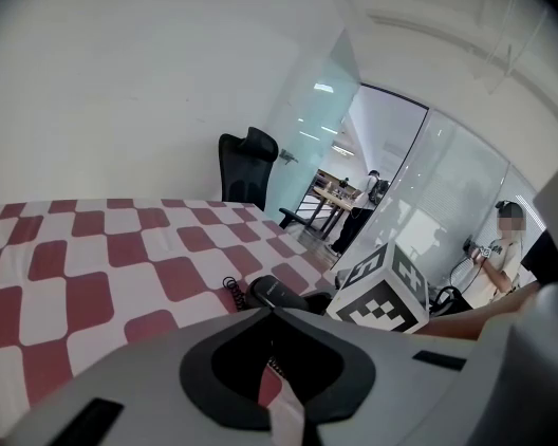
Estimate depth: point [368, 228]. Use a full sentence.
The depth of point [368, 228] is 176.3 cm.
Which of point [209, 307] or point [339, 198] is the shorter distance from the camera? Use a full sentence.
Point [209, 307] and point [339, 198] differ in depth, and the closer of them is point [209, 307].
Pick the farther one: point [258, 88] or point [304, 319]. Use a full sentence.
Of point [258, 88] and point [304, 319], the more distant from the viewpoint is point [258, 88].
